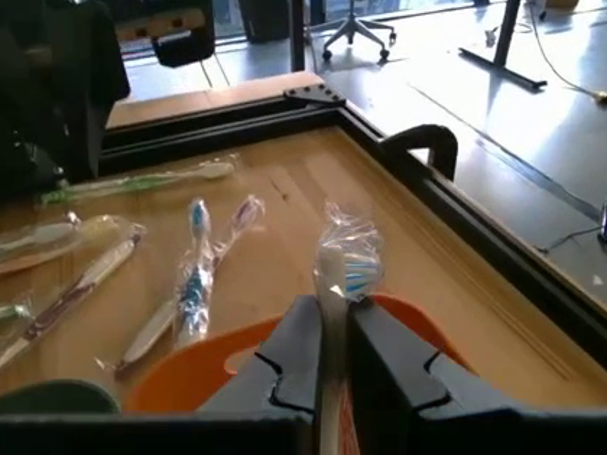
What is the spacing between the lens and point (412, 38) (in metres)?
3.453

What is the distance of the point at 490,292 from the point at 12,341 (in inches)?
13.31

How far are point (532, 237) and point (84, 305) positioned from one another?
5.574 ft

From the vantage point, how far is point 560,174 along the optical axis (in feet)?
6.709

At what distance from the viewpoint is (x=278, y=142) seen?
538 mm

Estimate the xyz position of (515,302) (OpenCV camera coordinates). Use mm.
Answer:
(151, 54, 337)

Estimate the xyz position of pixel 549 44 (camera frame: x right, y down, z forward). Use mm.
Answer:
(1713, -1277, 3290)

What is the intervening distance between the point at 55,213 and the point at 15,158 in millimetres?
75

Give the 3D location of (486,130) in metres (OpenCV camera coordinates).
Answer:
(0.916, -0.486, 2.374)

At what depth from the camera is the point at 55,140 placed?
203 mm

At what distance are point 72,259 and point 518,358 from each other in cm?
33.7

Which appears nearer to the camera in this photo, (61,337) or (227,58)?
(61,337)

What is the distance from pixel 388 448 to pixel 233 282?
0.298m

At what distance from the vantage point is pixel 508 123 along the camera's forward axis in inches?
95.35

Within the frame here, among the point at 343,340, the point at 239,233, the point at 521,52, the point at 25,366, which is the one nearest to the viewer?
the point at 343,340

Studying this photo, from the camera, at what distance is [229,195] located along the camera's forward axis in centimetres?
45.4

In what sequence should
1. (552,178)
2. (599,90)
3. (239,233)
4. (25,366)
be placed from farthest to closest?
(599,90), (552,178), (239,233), (25,366)

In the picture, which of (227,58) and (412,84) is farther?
(227,58)

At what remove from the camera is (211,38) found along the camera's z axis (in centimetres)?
26.8

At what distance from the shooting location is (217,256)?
0.380 m

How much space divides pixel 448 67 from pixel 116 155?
2.940 m

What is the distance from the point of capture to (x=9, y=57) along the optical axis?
0.203 metres
